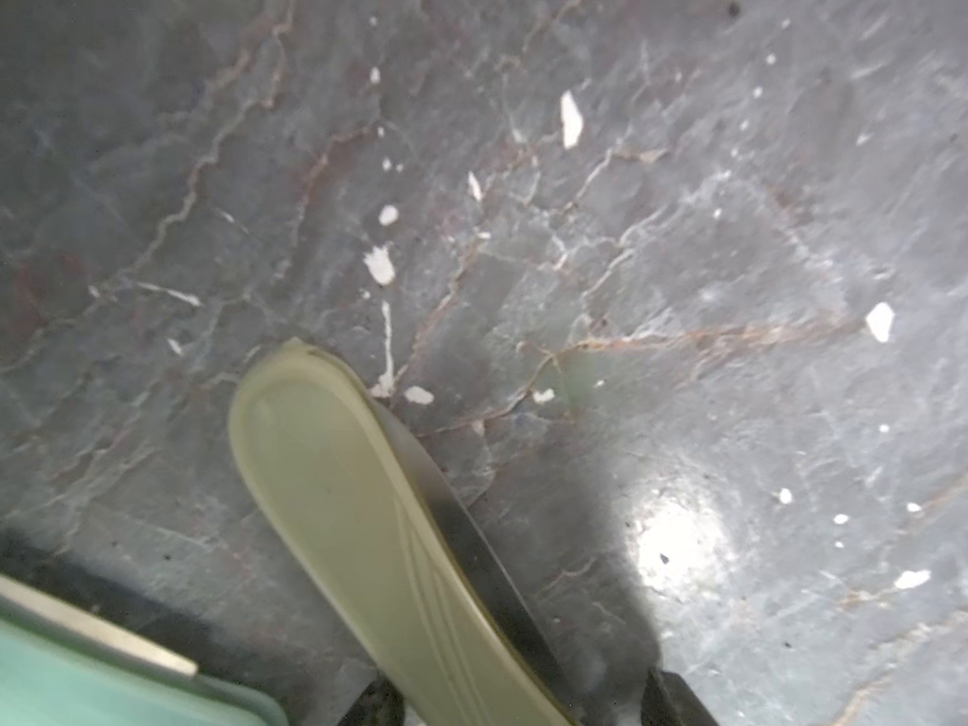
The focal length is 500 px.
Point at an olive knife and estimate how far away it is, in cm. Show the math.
Pixel: (396, 590)
Edges: (365, 648), (493, 553)
Size in the image = √((493 - 365)² + (648 - 553)²) = 159 px
Physical size ≈ 2.6 cm
Depth = focal length · physical size / size in the image = 500 · 2.6 / 159 = 8.2 cm
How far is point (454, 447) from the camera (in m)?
0.086
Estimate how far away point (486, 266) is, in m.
0.080
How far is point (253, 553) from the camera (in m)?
0.087
